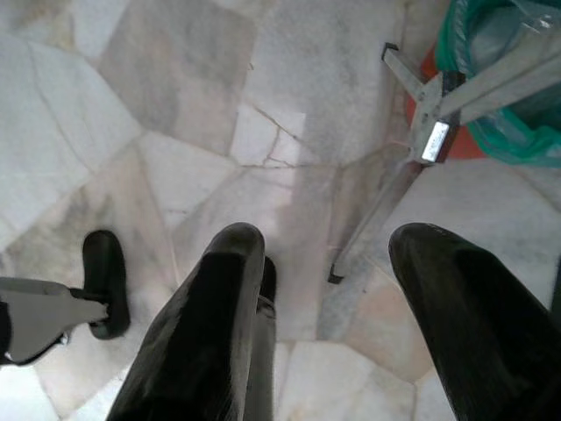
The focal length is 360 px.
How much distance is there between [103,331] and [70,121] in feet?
1.261

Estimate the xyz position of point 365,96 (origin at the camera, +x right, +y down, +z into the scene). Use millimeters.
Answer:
(152, -198, 635)

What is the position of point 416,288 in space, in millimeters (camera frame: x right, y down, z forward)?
(31, 19, 82)

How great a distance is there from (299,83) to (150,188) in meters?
0.331

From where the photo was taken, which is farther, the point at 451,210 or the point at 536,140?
the point at 451,210

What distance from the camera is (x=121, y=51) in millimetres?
645

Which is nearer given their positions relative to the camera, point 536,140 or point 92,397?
point 536,140

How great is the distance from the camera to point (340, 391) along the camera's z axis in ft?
2.138

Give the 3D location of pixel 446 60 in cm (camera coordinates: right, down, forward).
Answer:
(18.8, -16.5, 40.1)

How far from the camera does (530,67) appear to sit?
0.762ft

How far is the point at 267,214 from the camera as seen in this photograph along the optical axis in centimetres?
64.7

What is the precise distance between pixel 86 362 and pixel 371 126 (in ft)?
2.233

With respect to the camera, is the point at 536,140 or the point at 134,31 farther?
the point at 134,31

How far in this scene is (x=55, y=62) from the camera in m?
0.650

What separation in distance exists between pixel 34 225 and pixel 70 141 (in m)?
0.171

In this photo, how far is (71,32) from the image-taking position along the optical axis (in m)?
0.647

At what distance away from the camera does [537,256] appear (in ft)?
2.108

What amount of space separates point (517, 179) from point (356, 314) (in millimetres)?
379

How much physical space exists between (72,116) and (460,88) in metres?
0.643

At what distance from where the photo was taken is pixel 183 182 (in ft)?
2.130

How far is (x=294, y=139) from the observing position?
642mm
